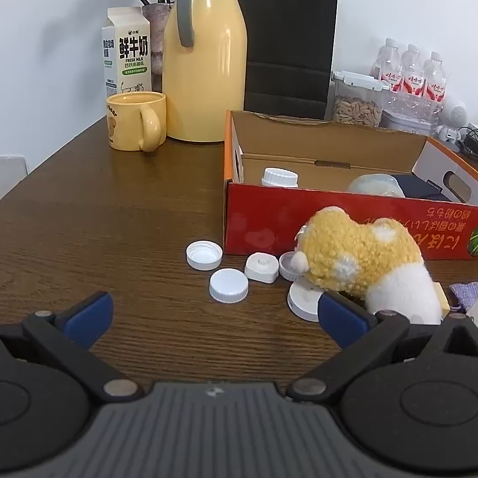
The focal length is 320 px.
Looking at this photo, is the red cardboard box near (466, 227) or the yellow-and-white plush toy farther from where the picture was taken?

The red cardboard box, I'd say.

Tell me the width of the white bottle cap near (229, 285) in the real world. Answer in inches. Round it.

I'd say 1in.

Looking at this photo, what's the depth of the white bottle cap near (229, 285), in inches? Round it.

Estimated at 9in.

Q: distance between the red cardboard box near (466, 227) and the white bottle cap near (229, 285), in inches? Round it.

About 10in.

